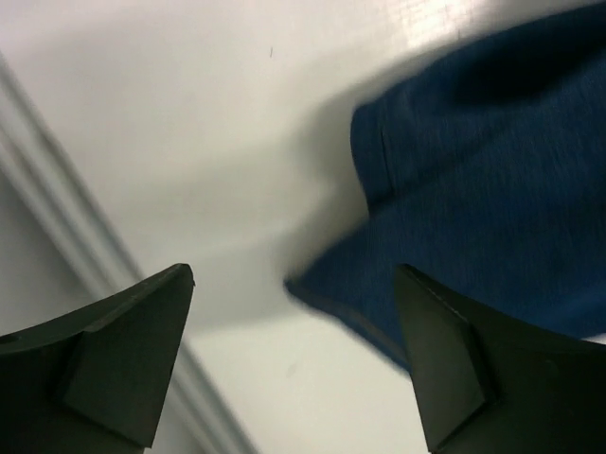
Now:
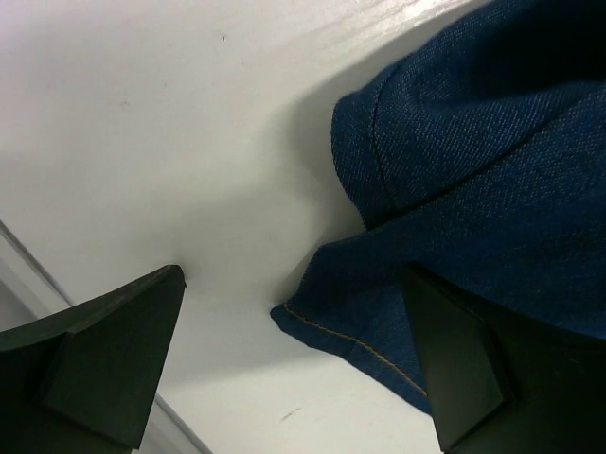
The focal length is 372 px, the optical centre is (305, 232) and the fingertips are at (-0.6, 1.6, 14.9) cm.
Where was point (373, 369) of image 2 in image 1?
[368, 334]
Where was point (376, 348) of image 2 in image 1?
[371, 319]
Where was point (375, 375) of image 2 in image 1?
[369, 338]
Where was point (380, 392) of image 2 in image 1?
[373, 352]
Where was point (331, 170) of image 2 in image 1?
[348, 158]
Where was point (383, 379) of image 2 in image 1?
[375, 342]
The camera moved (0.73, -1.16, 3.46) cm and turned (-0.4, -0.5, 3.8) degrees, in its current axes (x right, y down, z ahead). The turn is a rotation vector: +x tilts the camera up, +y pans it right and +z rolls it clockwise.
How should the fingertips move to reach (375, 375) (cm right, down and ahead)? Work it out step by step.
Same point in image 1: (369, 338)
Lens distortion: small
With the camera's turn undone = (369, 338) rotated by (0.4, 0.5, -3.8) degrees = (379, 331)
Shift in y = 331 − 375 = -44 px
Pixels from centre = 331 − 232 = 99 px
Depth = (focal length × move down − pixels from centre × move ahead) ÷ shift = (372 × (-1.16) − 99 × 3.46) ÷ (-44) = (-431.52 − 342.54) ÷ (-44) = -774.06 ÷ (-44) = 17.6 cm
Right of the camera = (x − centre x) × depth ÷ focal length = (375 − 305) × 17.6 ÷ 372 = 3.3 cm
Down from the camera = (y − centre y) × depth ÷ focal length = (375 − 232) × 17.6 ÷ 372 = 6.8 cm
From the fingertips = (right, down, depth) − fingertips = (3.3, 6.8, 17.6) − (-0.6, 1.6, 14.9) = (3.9, 5.2, 2.7) cm
Between the fingers? no
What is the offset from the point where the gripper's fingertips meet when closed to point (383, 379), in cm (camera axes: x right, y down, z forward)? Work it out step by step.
Same point in image 1: (375, 342)
Lens distortion: small
With the camera's turn undone = (375, 342) rotated by (0.4, 0.5, -3.8) degrees = (385, 334)
Shift in y = 334 − 379 = -45 px
Pixels from centre = 334 − 232 = 102 px
Depth = (focal length × move down − pixels from centre × move ahead) ÷ shift = (372 × (-1.16) − 102 × 3.46) ÷ (-45) = (-431.52 − 352.92) ÷ (-45) = -784.44 ÷ (-45) = 17.4 cm
Right of the camera = (x − centre x) × depth ÷ focal length = (383 − 305) × 17.4 ÷ 372 = 3.6 cm
Down from the camera = (y − centre y) × depth ÷ focal length = (379 − 232) × 17.4 ÷ 372 = 6.9 cm
From the fingertips = (right, down, depth) − fingertips = (3.6, 6.9, 17.4) − (-0.6, 1.6, 14.9) = (4.2, 5.3, 2.5) cm
Between the fingers? no
